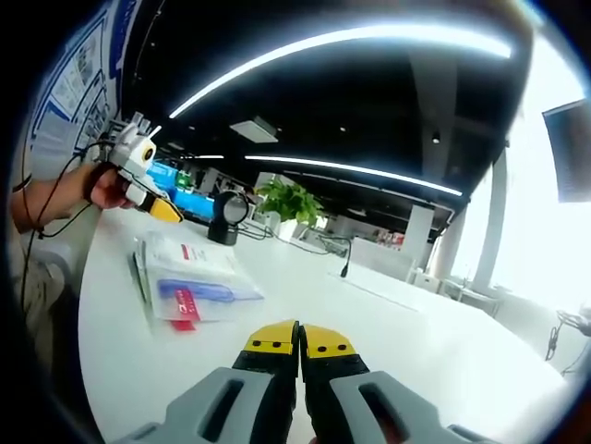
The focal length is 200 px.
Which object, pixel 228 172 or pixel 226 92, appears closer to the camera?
pixel 226 92

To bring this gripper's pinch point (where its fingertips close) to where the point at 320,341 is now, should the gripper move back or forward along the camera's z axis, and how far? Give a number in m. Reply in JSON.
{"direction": "back", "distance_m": 0.044}

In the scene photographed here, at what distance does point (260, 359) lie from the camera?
0.218 ft

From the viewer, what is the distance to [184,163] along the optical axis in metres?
4.960

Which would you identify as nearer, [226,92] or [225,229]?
[225,229]

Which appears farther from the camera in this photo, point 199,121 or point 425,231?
point 425,231

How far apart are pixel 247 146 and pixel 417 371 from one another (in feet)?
17.688

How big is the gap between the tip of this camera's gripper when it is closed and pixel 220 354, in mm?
87

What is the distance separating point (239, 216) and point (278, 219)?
1.825 feet

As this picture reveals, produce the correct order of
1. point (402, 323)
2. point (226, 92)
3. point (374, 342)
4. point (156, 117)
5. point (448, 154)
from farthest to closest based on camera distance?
point (156, 117)
point (226, 92)
point (448, 154)
point (402, 323)
point (374, 342)

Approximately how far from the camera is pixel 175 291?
14.1 centimetres

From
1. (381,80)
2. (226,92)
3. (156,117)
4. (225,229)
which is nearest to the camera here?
(225,229)

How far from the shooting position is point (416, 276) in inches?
104.67

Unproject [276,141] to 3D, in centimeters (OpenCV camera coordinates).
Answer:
(-67.3, -194.9, 405.7)

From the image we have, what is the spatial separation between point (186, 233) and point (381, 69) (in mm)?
2403

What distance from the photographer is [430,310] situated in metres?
0.444

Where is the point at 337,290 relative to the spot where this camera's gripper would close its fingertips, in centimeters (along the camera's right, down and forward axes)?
(5.6, 8.2, 28.2)

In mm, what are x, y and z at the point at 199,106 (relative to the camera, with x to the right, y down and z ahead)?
(-2403, -2726, 3298)

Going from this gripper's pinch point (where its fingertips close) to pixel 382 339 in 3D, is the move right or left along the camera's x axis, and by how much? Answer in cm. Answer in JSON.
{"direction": "right", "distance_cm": 9.3}

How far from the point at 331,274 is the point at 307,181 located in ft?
15.300

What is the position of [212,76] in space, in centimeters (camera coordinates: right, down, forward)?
(-156.8, -253.4, 224.8)

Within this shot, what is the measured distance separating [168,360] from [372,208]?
17.073ft

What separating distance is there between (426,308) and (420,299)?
12.6cm

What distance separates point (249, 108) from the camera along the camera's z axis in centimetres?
317.7

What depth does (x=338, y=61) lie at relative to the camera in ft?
5.393

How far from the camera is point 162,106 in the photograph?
323.6 centimetres

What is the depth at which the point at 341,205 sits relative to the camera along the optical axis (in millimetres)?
5025
